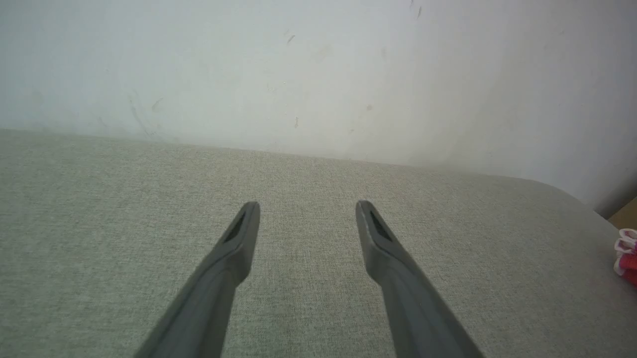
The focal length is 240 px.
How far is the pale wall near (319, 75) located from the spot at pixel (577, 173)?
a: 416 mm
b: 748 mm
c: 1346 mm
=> b
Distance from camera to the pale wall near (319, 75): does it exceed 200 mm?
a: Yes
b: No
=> a
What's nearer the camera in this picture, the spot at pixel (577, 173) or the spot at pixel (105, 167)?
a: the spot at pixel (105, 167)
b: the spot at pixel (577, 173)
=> a
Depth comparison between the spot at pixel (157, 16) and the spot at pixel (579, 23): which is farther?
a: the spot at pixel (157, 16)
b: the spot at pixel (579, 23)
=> b
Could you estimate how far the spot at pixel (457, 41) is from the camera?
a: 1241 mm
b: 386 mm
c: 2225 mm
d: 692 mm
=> b
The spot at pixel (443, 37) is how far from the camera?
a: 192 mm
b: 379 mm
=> b
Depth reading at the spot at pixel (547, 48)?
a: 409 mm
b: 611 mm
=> a
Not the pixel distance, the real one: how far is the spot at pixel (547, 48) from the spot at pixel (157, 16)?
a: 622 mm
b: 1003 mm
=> a
